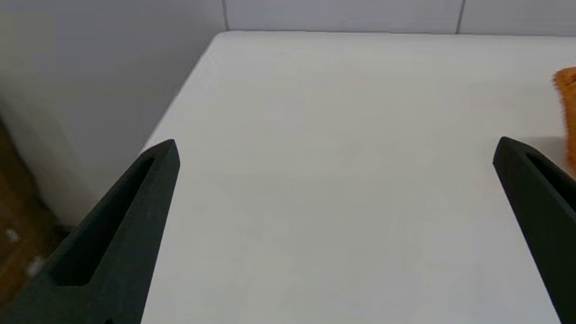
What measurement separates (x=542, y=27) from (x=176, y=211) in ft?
2.198

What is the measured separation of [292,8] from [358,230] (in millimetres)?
478

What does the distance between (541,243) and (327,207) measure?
0.323 m

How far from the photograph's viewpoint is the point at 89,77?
0.912m

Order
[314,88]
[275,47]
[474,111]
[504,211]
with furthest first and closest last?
1. [275,47]
2. [314,88]
3. [474,111]
4. [504,211]

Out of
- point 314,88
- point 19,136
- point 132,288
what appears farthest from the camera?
point 19,136

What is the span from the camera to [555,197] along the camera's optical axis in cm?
9.1

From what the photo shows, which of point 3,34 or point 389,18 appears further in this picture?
point 3,34

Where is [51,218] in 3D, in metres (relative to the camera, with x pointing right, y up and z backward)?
(-0.713, -0.171, -1.304)

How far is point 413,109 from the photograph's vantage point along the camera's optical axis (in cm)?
54.6

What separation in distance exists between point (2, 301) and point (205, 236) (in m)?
1.061

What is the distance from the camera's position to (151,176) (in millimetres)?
103

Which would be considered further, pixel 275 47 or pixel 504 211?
pixel 275 47

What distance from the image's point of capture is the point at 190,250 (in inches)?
15.18

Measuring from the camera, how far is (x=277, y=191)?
439 millimetres

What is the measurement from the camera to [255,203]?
16.83 inches

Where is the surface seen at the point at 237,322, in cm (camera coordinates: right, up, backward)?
(-3.9, -12.5, -32.9)

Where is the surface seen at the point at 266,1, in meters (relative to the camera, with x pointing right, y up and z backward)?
(-0.037, 0.276, -0.733)

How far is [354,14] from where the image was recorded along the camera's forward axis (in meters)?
0.726

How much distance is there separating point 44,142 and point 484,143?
1.030 m

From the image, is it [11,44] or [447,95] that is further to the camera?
[11,44]

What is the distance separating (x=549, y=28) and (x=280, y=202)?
592 millimetres

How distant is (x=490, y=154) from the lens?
1.544 feet
